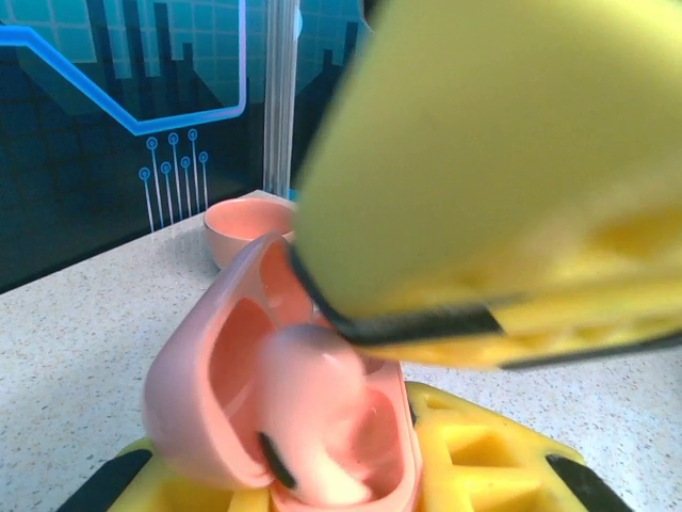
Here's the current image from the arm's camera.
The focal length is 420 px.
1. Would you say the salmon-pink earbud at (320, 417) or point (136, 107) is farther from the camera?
Point (136, 107) is further away.
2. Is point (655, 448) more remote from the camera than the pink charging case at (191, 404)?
Yes
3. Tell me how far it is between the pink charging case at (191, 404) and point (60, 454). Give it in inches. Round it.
Just about 14 inches.
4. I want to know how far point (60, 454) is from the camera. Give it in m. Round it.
0.31 metres.
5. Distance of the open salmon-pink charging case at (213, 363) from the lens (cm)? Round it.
Roughly 5 centimetres from the viewpoint.
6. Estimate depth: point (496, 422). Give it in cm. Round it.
About 7 centimetres.
